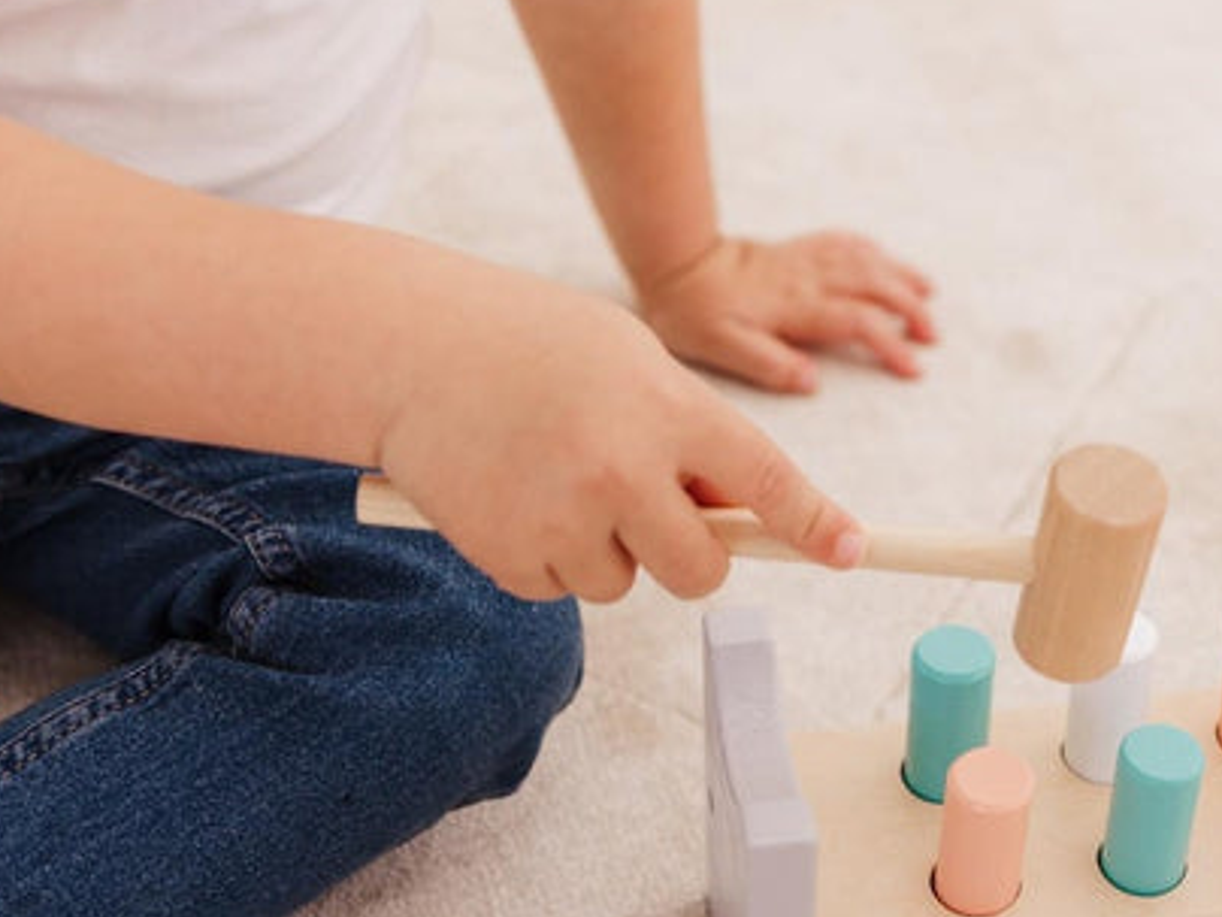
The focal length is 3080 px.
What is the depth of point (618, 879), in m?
0.898
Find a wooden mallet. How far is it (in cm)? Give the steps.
Position in the image: (1042, 561)
Edge pixels: (358, 512), (1144, 567)
Apparent span = sqrt((1144 - 358)**2 + (567 - 512)**2) = 788 px
Actual span ~ 19.1 cm
Depth = focal length * actual span / apparent span = 3080 * 19.1 / 788 = 74.7 cm
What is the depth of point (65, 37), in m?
0.861
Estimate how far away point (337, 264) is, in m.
0.725
